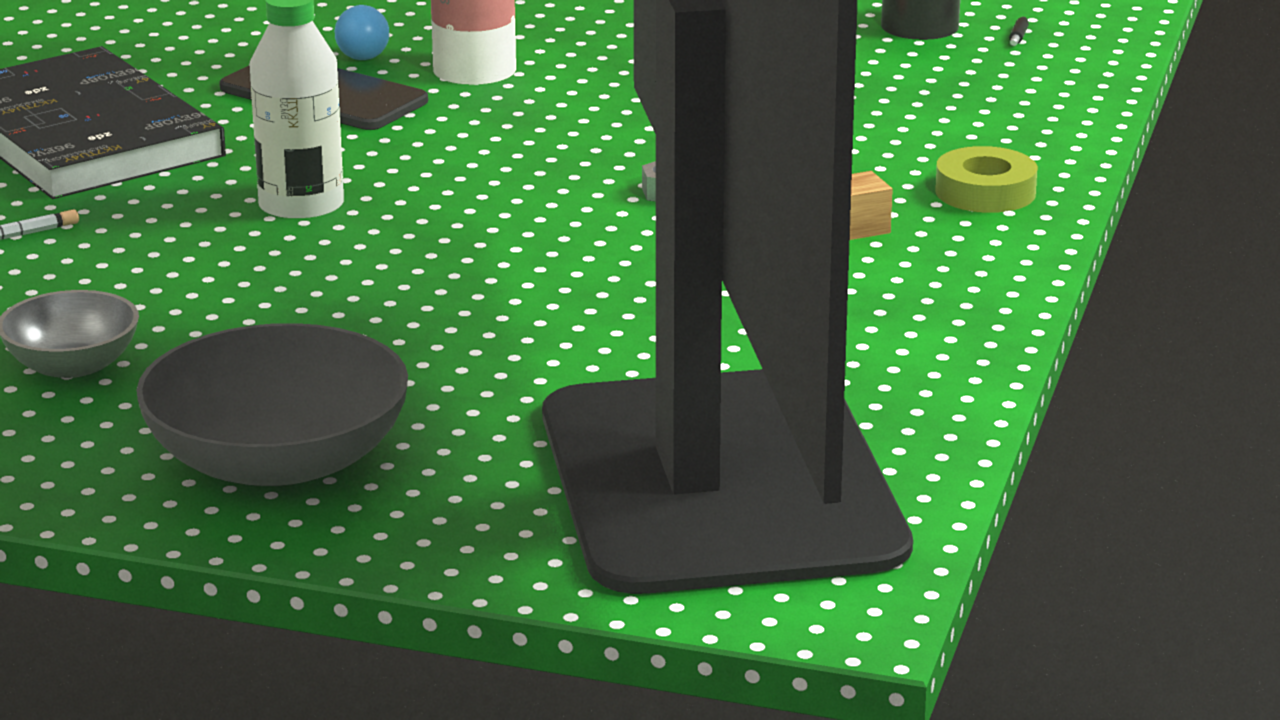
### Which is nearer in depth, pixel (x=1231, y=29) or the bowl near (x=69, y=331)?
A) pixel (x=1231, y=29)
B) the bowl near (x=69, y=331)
B)

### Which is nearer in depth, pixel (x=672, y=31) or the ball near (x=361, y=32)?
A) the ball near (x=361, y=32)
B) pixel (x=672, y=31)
B)

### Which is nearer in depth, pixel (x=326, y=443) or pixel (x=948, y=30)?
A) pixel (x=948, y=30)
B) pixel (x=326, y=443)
B)

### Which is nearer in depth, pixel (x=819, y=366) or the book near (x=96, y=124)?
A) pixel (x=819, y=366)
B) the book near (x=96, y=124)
A)

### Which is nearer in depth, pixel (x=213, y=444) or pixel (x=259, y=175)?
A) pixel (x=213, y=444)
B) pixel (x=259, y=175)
A)

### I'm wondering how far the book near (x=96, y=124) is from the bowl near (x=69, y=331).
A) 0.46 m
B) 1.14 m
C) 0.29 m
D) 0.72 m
C)

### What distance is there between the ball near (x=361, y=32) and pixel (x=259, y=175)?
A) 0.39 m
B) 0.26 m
B)

